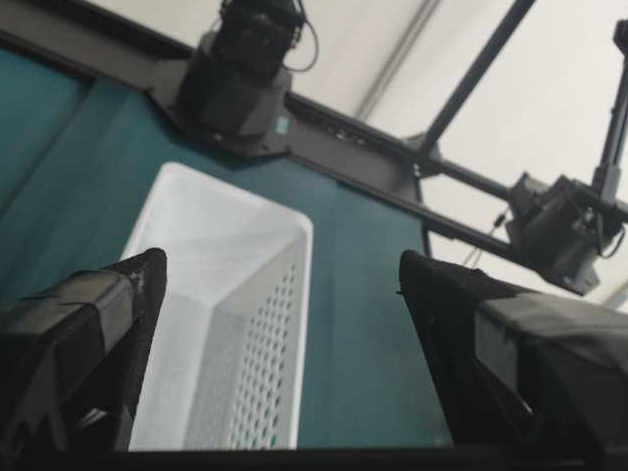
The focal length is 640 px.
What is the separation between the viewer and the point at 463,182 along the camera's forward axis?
1.053 metres

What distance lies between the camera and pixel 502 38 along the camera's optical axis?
0.892 m

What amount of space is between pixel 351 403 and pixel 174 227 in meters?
0.235

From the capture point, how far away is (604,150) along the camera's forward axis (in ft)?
3.010

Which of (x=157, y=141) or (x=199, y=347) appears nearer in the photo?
(x=199, y=347)

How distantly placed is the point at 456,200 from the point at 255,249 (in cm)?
91.6

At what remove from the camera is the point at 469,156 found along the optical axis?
5.172 ft

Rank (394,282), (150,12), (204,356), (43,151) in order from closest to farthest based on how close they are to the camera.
(204,356) < (43,151) < (394,282) < (150,12)

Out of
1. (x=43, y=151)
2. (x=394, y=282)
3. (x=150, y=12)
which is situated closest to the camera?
(x=43, y=151)

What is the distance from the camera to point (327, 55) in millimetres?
1424

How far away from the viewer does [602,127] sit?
59.95 inches

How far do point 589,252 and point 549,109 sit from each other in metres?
0.697

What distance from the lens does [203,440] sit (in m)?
0.507

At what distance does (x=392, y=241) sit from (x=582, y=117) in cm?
90.9

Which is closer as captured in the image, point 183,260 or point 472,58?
point 183,260

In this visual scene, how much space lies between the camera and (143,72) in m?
0.824

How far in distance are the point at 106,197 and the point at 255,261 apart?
17.6cm

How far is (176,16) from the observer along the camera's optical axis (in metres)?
1.322

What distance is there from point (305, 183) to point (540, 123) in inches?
35.77

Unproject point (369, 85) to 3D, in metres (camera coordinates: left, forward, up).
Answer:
(-0.128, 1.465, 0.345)

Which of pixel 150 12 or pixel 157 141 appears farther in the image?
pixel 150 12

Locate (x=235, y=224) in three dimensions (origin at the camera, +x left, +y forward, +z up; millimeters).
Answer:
(69, 556, 10)

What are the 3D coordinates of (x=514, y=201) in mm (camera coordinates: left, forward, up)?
(-321, 1024, 54)
